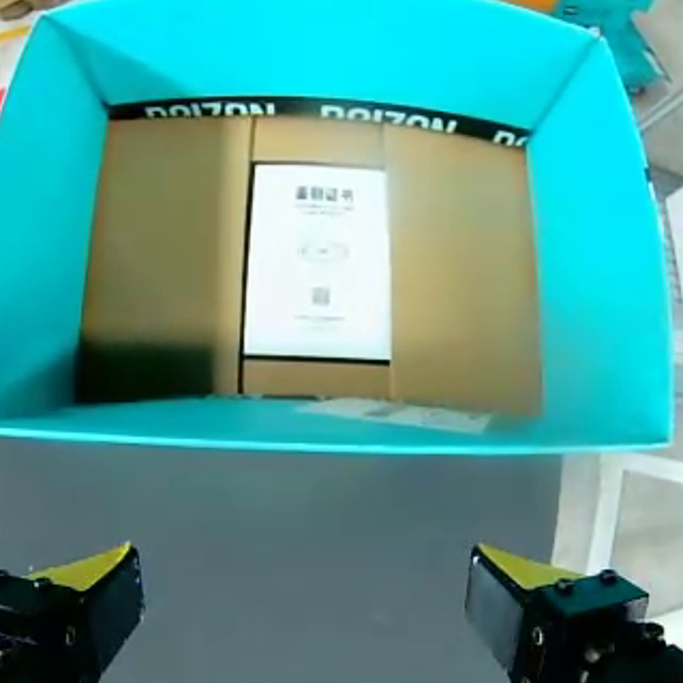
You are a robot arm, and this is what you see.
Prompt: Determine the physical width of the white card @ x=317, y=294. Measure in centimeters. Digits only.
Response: 11.1

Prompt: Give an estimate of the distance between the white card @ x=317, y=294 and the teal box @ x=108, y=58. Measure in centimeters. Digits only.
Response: 26.1

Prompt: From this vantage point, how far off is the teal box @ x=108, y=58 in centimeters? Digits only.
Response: 25.2

